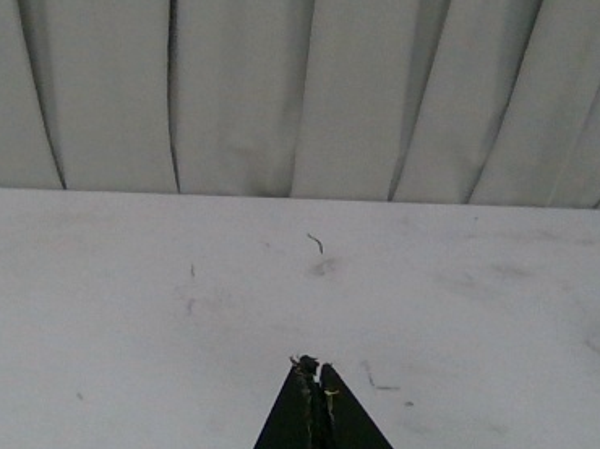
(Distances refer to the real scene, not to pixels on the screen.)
pixel [289, 342] to pixel [479, 96] straight line ... 12 inches
pixel [378, 38] to pixel [424, 41] straight line ... 2 inches
pixel [197, 363] to pixel [367, 350] straight line ... 5 inches
pixel [120, 326] z-depth ... 19 inches
distant one of pixel [424, 41], pixel [289, 342] ... pixel [424, 41]
pixel [367, 350] distance from viewpoint ... 20 inches
